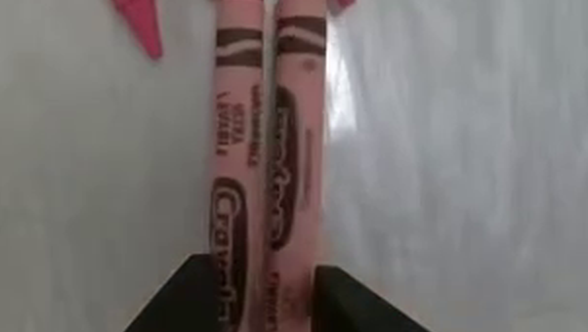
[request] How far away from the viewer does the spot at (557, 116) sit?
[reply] about 0.146 m
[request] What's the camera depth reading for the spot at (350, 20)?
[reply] about 0.138 m
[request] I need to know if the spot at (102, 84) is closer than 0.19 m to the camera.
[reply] yes
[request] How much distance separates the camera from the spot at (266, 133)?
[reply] about 0.126 m
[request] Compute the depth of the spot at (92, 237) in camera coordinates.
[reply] about 0.129 m
